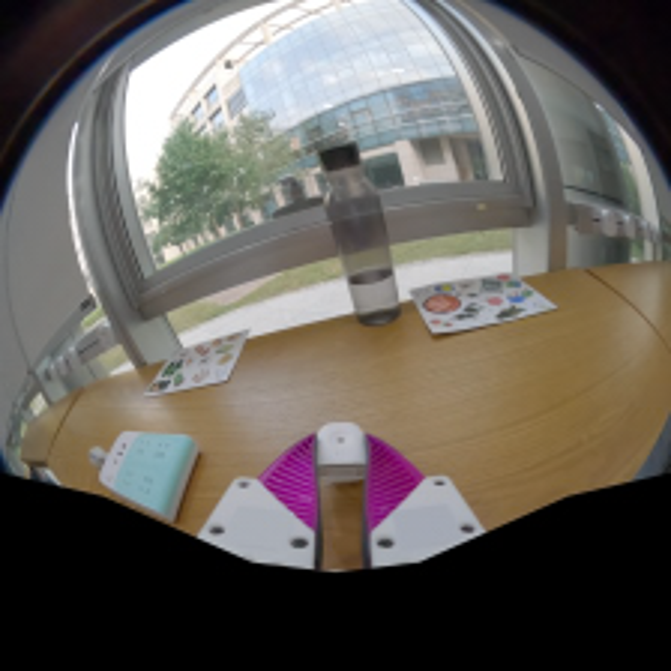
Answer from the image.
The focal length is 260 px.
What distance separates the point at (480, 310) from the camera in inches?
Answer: ~12.9 inches.
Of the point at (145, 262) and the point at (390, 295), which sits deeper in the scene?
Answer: The point at (145, 262).
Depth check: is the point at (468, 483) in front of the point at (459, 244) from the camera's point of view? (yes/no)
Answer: Yes.
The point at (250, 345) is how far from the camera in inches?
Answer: ~16.7 inches.
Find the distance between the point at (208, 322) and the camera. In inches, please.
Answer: ~23.9 inches.
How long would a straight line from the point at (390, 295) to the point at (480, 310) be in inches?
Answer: ~5.2 inches.
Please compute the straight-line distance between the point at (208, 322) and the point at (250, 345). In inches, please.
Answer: ~10.2 inches.
